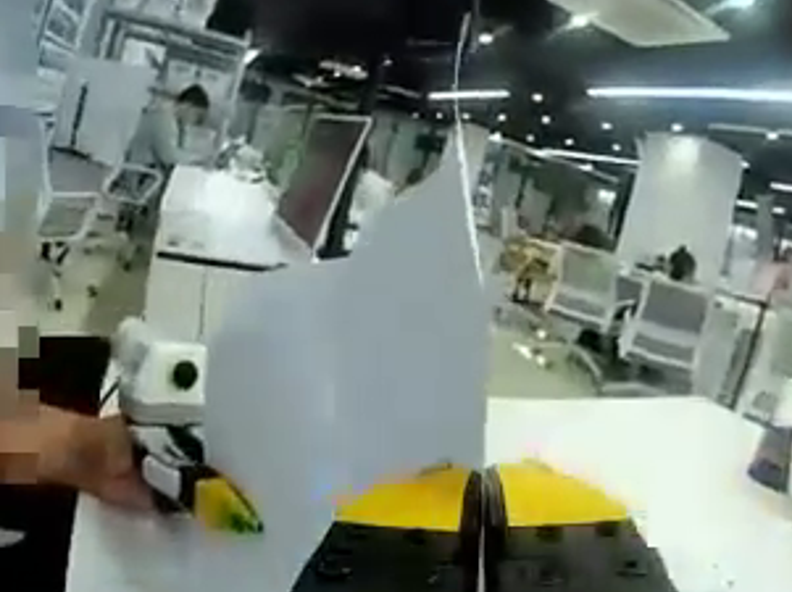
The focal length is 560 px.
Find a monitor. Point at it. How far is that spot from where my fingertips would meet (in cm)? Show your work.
Where the fingertips would meet: at (527, 443), depth ≈ 12.8 cm
Monitor: at (335, 138), depth ≈ 93.8 cm
Forward = object depth − fingertip depth = 93.8 − 12.8 = 81.0 cm
Right of the fingertips ≈ -26.5 cm
Down from the fingertips ≈ -19.5 cm
Distance = √(forward² + right² + down²) = √(81.0² + (-26.5)² + (-19.5)²) = 87.4 cm
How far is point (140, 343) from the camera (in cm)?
33.1
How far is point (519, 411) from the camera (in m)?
0.864
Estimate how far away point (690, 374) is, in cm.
314.1
